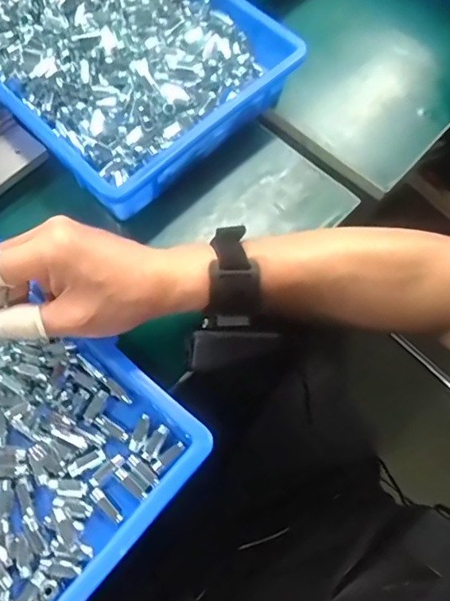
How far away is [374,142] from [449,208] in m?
0.392

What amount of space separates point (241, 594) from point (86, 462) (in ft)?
0.935

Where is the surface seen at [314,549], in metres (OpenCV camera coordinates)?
(0.090, 0.254, 0.529)

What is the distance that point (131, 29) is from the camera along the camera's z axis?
1.551 ft

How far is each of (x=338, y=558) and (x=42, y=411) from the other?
33.7 centimetres

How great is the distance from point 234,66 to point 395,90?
0.175m

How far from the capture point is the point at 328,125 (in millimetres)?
511

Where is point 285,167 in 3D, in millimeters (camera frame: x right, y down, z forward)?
(59, -130, 488)

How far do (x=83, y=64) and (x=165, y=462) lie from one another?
0.349m

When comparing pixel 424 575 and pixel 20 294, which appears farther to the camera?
pixel 424 575

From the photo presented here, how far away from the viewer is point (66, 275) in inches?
12.20

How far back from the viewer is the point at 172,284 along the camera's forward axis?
1.091 feet

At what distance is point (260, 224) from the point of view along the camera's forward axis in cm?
46.1

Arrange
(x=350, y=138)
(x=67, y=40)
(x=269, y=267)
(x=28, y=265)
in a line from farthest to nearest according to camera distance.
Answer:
1. (x=350, y=138)
2. (x=67, y=40)
3. (x=269, y=267)
4. (x=28, y=265)

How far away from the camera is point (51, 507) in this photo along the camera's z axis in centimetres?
35.6

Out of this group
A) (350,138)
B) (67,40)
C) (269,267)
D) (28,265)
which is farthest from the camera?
(350,138)

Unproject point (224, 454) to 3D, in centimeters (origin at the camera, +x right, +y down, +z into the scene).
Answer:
(-0.1, 16.7, 55.8)

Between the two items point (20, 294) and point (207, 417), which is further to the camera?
point (207, 417)

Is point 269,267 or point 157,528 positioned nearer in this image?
point 269,267

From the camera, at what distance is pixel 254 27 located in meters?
0.477

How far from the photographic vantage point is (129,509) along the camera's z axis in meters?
0.365

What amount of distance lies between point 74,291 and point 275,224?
8.37 inches

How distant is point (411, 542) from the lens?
1.621ft
